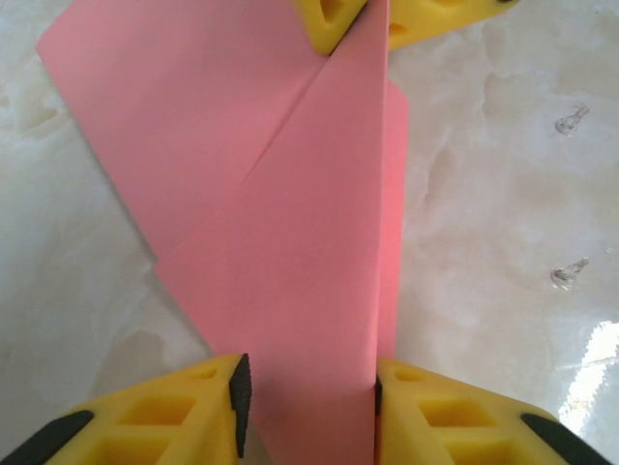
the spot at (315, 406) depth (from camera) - 91 mm
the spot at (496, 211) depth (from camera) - 117 mm
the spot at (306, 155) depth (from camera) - 114 mm
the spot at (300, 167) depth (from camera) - 113 mm
